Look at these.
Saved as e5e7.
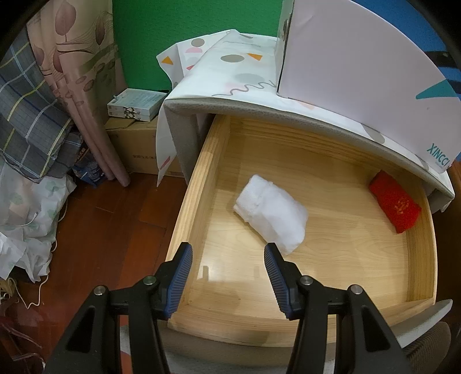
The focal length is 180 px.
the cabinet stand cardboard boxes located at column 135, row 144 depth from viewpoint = 48 centimetres
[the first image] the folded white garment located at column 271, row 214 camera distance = 19 centimetres
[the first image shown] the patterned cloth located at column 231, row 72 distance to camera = 16 centimetres
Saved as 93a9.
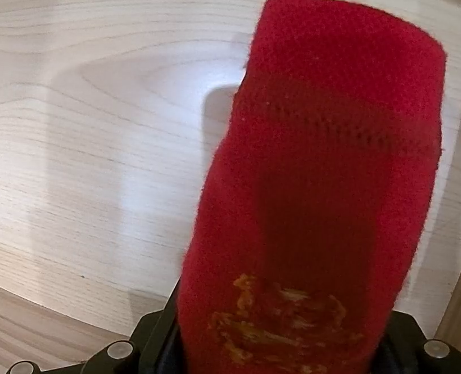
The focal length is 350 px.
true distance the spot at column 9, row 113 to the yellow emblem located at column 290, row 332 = 14 centimetres
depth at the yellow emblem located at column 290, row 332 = 7 centimetres
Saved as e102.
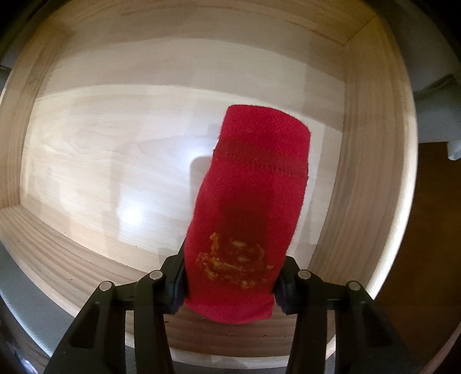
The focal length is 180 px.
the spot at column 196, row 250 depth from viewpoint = 8 centimetres
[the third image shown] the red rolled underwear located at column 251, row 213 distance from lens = 7 centimetres
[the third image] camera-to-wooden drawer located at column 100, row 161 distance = 12 centimetres
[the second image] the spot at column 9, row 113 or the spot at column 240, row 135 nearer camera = the spot at column 240, row 135
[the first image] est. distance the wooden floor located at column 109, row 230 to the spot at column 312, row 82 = 68 centimetres
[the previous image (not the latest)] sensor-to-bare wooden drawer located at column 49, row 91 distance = 13 centimetres
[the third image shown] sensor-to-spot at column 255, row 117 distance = 7 centimetres
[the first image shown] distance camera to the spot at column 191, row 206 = 16 centimetres
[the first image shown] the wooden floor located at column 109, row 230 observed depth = 53 centimetres
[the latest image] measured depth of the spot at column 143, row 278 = 7 centimetres
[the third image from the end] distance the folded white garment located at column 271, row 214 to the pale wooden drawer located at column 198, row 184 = 8 centimetres
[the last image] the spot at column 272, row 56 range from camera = 12 centimetres
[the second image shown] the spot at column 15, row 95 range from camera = 13 centimetres
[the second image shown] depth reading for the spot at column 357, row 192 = 7 centimetres
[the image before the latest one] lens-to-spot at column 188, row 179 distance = 13 centimetres
